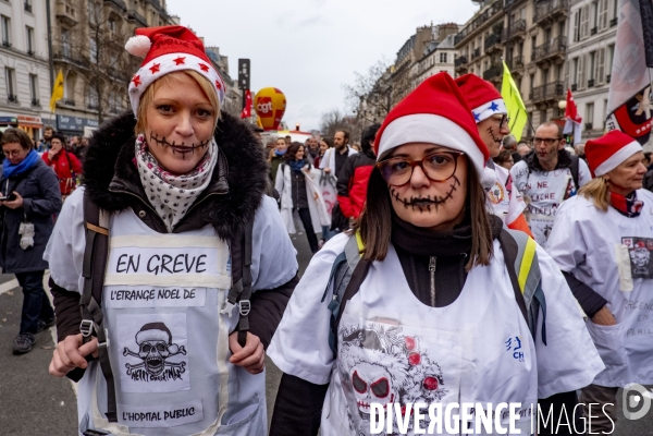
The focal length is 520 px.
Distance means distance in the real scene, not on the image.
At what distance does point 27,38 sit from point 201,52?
3829cm

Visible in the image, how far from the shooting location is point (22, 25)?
32.5 metres

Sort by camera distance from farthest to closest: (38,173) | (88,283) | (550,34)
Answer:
(550,34) → (38,173) → (88,283)

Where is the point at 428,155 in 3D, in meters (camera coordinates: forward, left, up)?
(1.55, -0.30, 0.19)

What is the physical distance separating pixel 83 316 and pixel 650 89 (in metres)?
3.74

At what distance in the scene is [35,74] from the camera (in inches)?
1339

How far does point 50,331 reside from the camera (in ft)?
17.3

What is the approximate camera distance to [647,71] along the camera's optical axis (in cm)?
369

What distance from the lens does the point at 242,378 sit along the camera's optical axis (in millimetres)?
1981

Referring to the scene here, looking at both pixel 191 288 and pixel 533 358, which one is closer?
pixel 533 358

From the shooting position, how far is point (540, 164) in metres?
5.35

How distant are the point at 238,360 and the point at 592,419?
2.35m

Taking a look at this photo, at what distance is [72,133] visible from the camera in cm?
3634

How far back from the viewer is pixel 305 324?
1615mm

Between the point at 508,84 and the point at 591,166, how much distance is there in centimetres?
529

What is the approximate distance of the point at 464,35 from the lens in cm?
6028

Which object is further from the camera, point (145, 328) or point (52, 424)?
point (52, 424)

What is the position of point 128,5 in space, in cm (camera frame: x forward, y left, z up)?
(4916, 1861, 1995)

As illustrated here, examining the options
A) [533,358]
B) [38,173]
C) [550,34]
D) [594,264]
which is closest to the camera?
[533,358]

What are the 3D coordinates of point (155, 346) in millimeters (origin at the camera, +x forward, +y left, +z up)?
(1830, 601, -449)

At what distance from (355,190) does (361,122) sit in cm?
5819

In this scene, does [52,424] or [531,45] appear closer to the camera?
[52,424]

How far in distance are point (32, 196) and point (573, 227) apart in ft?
15.2
